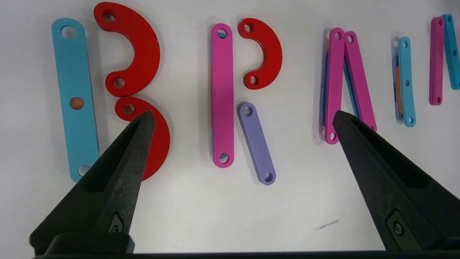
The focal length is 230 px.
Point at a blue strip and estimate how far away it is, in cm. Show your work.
Position in the image: (70, 54)
Edge pixels: (66, 18), (85, 165)
Size in the image = sqrt((85 - 66)^2 + (165 - 18)^2) = 148 px
True size ≈ 10.7 cm
Distance = focal length * true size / size in the image = 230 * 10.7 / 148 = 16.6 cm
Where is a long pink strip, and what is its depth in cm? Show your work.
Position in the image: (336, 42)
Edge pixels: (331, 144), (337, 27)
Size in the image = sqrt((337 - 331)^2 + (144 - 27)^2) = 117 px
True size ≈ 13.1 cm
Distance = focal length * true size / size in the image = 230 * 13.1 / 117 = 25.8 cm
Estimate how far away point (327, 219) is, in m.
0.28
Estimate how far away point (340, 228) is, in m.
0.29
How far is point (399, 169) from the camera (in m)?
0.09
